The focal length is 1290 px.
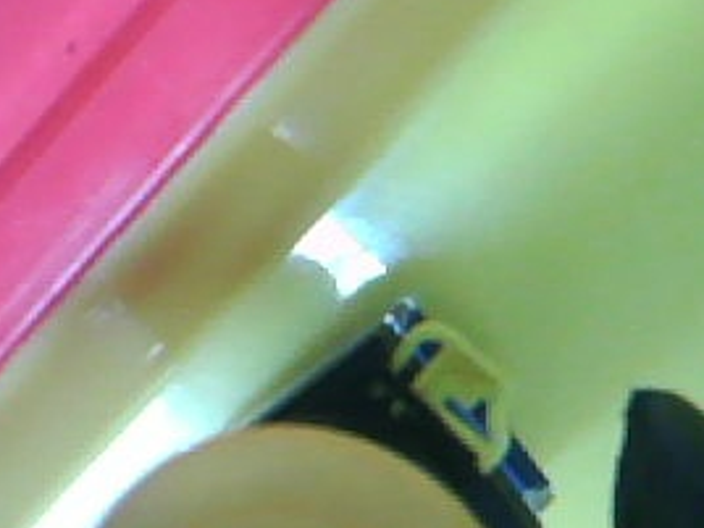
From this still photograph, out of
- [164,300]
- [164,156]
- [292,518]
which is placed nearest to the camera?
[292,518]

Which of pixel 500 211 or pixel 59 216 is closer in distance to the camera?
pixel 59 216

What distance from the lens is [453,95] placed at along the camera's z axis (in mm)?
173

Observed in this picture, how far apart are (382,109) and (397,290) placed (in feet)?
0.081

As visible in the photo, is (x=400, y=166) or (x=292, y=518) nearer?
(x=292, y=518)

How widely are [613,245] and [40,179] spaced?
0.075 metres

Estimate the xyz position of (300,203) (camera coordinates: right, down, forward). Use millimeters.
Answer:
(-7, -8, 174)

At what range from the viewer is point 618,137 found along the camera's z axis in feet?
0.563

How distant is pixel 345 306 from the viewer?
0.177 meters

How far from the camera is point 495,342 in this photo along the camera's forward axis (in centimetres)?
17.6

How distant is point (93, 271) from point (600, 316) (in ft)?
0.221

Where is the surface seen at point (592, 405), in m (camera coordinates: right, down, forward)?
(0.031, 0.018, 0.175)

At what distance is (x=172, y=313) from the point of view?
0.172 m

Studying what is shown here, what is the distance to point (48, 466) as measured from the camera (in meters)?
0.176

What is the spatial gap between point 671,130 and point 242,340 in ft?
0.208

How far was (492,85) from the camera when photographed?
17.3cm

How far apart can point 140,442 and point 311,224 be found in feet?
0.126

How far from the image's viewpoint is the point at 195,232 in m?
0.161

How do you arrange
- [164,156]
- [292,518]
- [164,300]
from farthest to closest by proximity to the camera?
1. [164,300]
2. [164,156]
3. [292,518]

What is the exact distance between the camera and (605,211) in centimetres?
17.3

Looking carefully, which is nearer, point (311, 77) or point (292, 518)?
point (292, 518)

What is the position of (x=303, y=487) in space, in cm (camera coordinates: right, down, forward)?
(-0.4, 1.7, 10.2)
